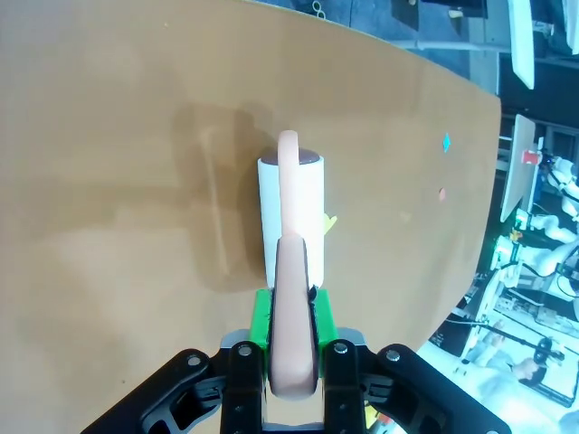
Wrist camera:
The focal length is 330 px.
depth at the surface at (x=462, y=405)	74 mm.
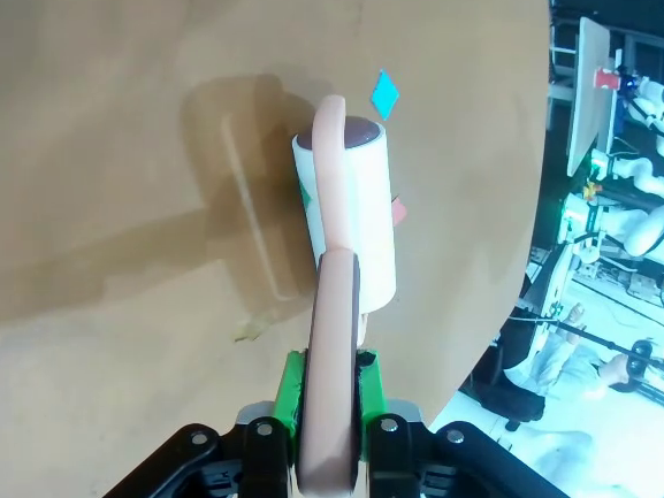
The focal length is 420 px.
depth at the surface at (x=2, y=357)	120 mm.
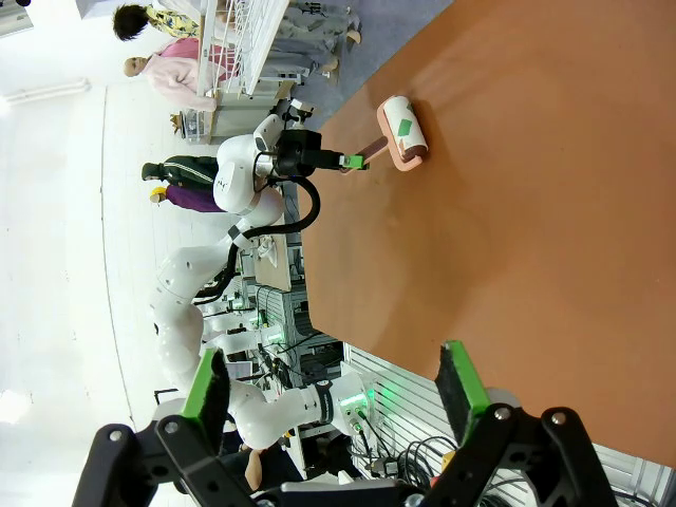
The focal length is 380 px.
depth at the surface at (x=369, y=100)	808 mm.
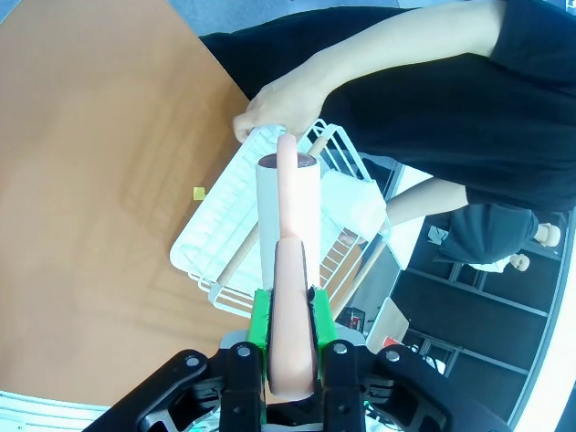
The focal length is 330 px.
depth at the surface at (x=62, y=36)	286 mm.
